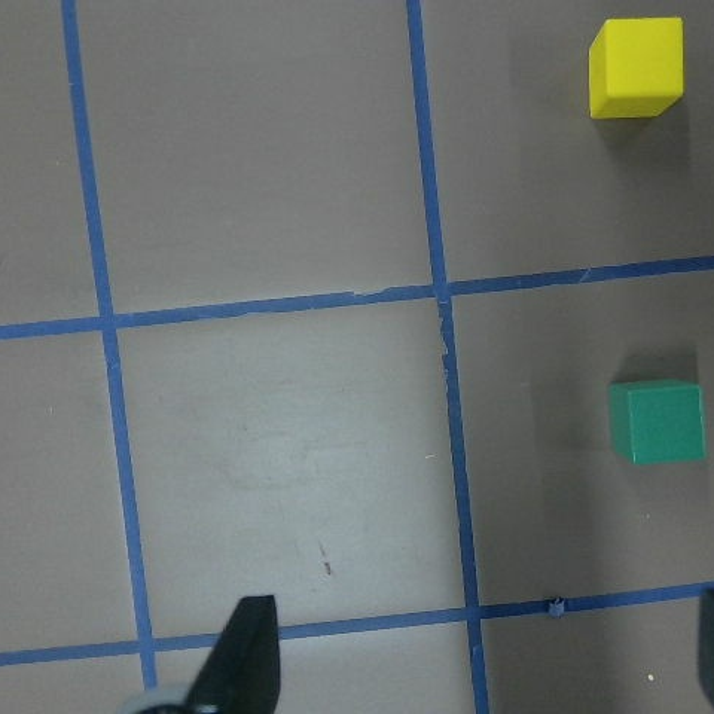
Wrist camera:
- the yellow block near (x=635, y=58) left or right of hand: right
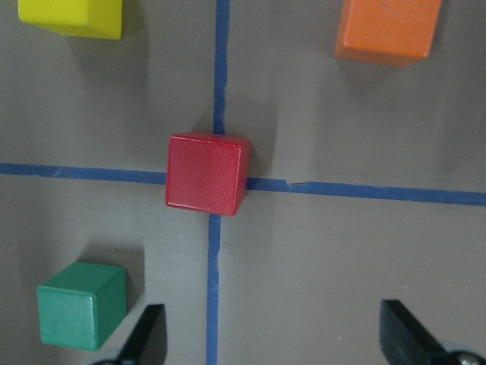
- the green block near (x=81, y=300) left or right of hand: left
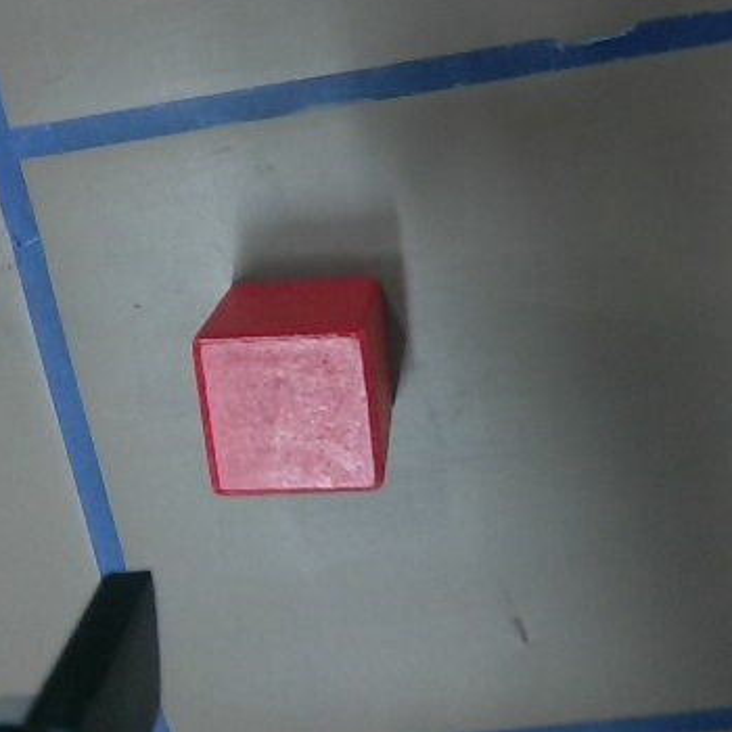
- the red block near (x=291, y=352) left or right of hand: left
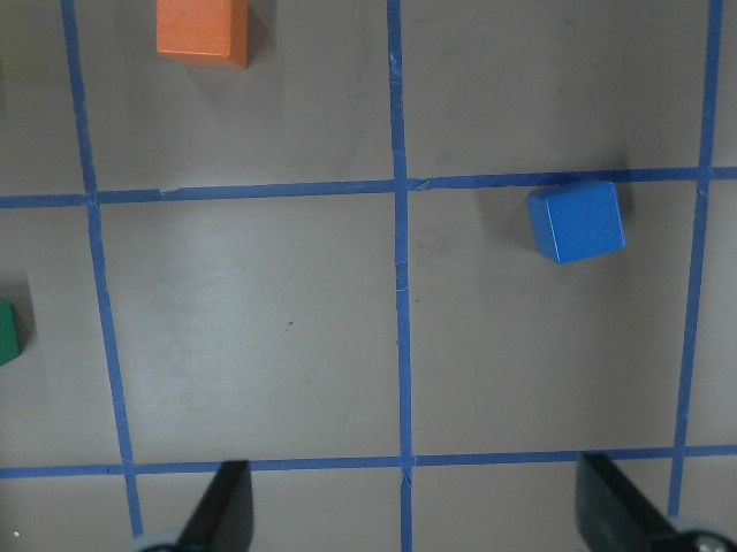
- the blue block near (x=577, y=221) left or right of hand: right
